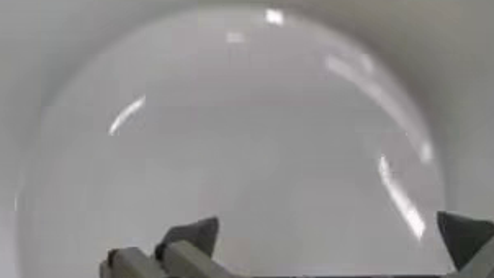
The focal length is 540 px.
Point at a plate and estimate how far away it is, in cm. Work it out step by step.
Pixel: (239, 118)
Endpoints: (19, 251), (413, 105)
Size in pixels = √((413 − 19)² + (251 − 105)²) = 420 px
Real size ≈ 30.2 cm
Depth = focal length × real size ÷ size in pixels = 540 × 30.2 ÷ 420 = 38.8 cm
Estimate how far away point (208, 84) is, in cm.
40.5
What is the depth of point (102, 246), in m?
0.396
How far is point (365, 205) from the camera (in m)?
0.423
